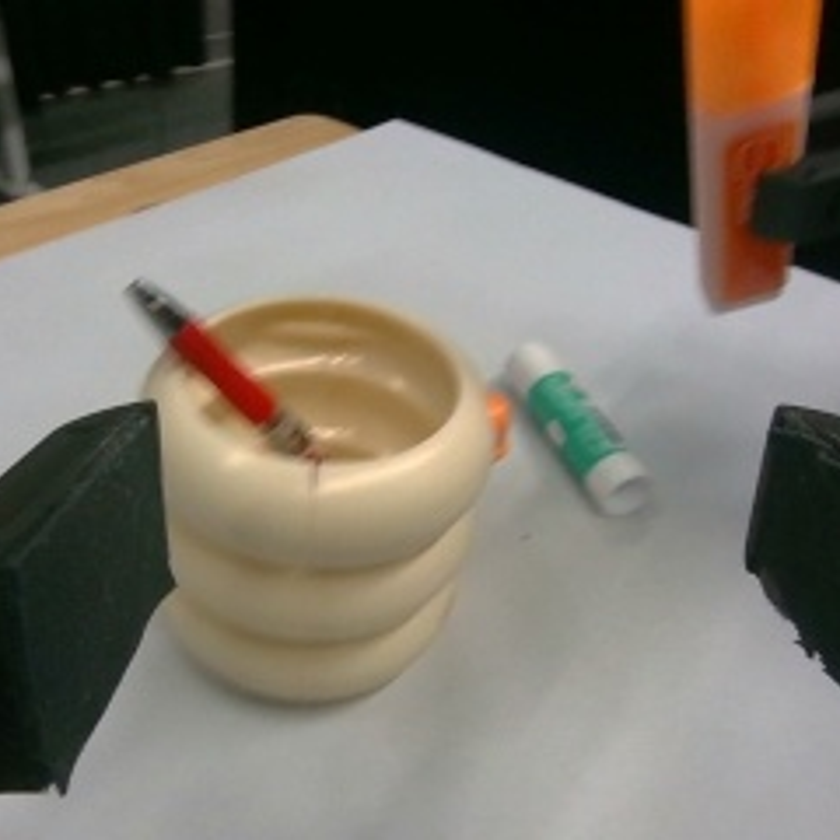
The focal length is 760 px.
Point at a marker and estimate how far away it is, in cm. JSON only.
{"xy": [750, 36], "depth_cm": 17.7}
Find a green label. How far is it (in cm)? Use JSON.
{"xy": [575, 428], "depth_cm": 33.6}
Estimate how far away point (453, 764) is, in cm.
23.6
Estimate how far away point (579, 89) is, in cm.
112.4
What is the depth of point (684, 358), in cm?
43.1
